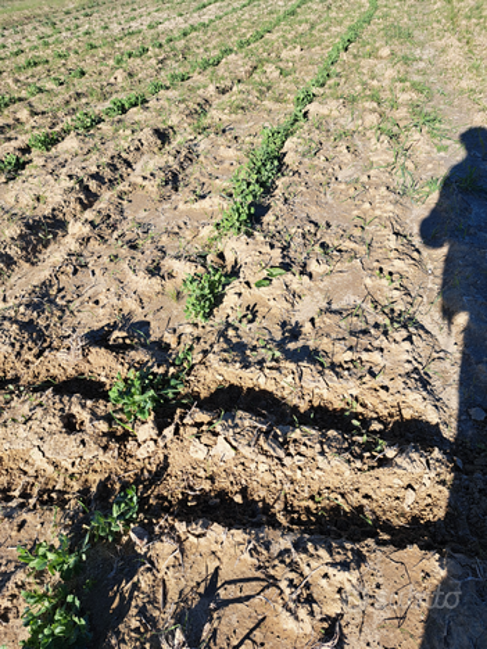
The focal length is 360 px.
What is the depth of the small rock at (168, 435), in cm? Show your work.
Endpoints: (158, 443), (176, 426)
Actual size ≈ 20.6 cm
Apparent size = √((176 − 158)² + (443 − 426)²) = 25 px
Distance from the camera = focal length × actual size / apparent size = 360 × 20.6 / 25 = 296.6 cm
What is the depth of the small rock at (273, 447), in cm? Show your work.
Endpoints: (261, 439), (285, 456)
Actual size ≈ 22.7 cm
Apparent size = √((285 − 261)² + (456 − 439)²) = 29 px
Distance from the camera = focal length × actual size / apparent size = 360 × 22.7 / 29 = 281.8 cm
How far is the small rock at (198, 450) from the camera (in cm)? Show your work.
Endpoints: (190, 444), (205, 457)
Actual size ≈ 16.0 cm
Apparent size = √((205 − 190)² + (457 − 444)²) = 20 px
Distance from the camera = focal length × actual size / apparent size = 360 × 16.0 / 20 = 288.0 cm
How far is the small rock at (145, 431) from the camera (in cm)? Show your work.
Endpoints: (136, 435), (157, 428)
Actual size ≈ 18.8 cm
Apparent size = √((157 − 136)² + (435 − 428)²) = 22 px
Distance from the camera = focal length × actual size / apparent size = 360 × 18.8 / 22 = 307.6 cm
